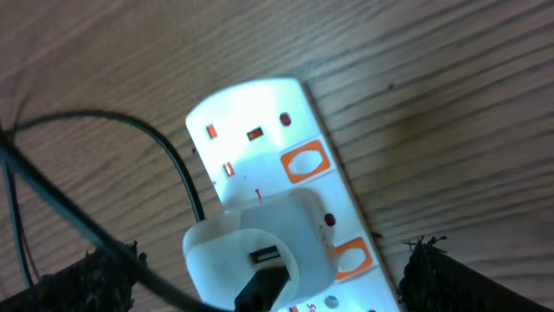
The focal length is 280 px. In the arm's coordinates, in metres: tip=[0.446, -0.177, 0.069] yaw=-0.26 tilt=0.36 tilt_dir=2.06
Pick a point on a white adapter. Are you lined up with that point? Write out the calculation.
White adapter: pixel (260, 255)
Spot straight below the gripper: (284, 236)
Gap right in the picture ≈ -0.010 m
Gap up in the picture ≈ -0.009 m
Picture right, in the arm's axes = (cos(yaw), sin(yaw)) = (cos(-0.26), sin(-0.26)) = (0.966, -0.257)
Picture up, in the arm's axes = (-sin(yaw), cos(yaw)) = (0.257, 0.966)
Move = gap right × picture right + gap up × picture up = -0.010 × (0.966, -0.257) + (-0.009) × (0.257, 0.966) = (-0.012, -0.006) m
New position = tip + move = (0.446, -0.177) + (-0.012, -0.006) = (0.434, -0.183) m
Length of the move = √((-0.012)² + (-0.006)²) = 0.013 m
Lined up (within 0.02 m)? 0.013 < 0.02, so yes
